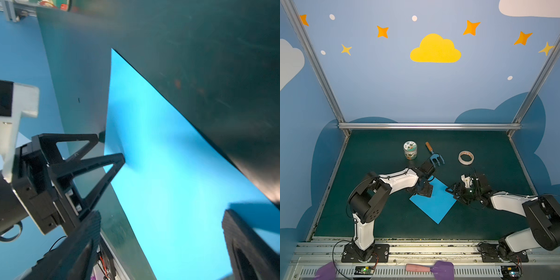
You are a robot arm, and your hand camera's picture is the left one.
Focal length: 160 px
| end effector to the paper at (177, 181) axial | 1.3 inches |
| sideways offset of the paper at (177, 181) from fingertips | right by 0.6 inches |
